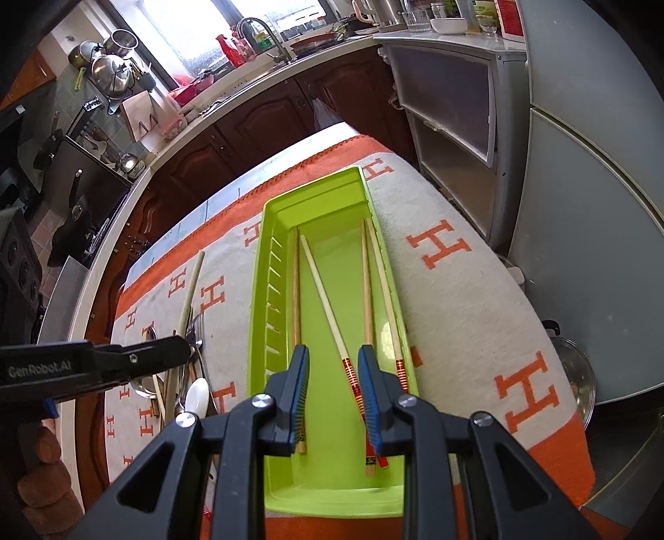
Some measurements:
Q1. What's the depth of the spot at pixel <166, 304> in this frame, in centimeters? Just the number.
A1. 35.2

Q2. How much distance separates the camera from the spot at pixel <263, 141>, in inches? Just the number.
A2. 35.3

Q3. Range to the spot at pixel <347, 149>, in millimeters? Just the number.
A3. 353

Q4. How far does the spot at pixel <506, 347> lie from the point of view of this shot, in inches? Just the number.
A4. 6.0

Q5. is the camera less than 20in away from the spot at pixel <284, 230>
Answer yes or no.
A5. yes

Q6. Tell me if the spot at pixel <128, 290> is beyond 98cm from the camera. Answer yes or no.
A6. no

